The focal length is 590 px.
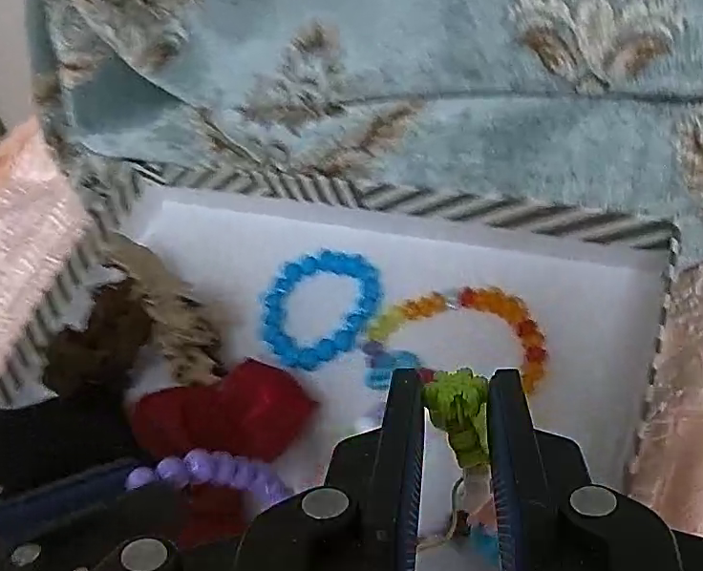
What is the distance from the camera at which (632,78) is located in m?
0.243

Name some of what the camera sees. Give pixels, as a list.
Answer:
- multicoloured bead bracelet (458, 408)
- purple bracelet (209, 470)

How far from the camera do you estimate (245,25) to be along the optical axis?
0.359 metres

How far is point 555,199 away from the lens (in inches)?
10.50

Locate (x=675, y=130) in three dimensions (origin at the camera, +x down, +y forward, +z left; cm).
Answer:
(-7.3, 24.0, -15.2)

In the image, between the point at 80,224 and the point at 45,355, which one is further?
the point at 80,224

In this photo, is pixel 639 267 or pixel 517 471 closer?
pixel 517 471

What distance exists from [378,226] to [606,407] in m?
0.141

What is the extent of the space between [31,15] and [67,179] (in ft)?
0.491

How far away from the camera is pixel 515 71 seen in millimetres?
269

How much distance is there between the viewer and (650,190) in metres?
0.239

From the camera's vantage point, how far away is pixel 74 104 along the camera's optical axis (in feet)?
1.417

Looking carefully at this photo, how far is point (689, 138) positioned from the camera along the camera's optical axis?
23.5cm

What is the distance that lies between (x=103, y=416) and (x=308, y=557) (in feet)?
0.797

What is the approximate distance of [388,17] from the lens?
0.291 m

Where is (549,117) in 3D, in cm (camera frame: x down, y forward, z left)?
(-8.3, 27.3, -9.8)

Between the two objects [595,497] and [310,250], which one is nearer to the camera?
[595,497]

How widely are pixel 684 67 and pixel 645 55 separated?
0.065ft
